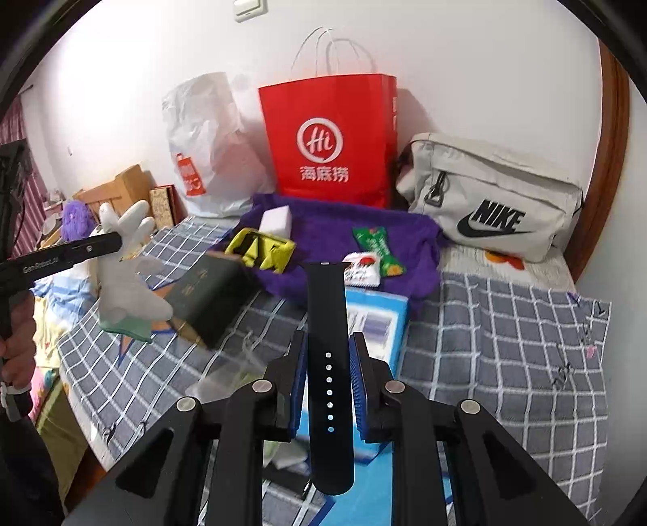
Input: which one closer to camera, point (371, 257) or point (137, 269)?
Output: point (137, 269)
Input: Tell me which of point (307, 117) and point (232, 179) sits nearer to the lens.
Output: point (307, 117)
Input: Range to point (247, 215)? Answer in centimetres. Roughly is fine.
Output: 45 centimeters
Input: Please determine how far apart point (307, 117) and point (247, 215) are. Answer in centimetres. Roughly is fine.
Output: 21 centimeters
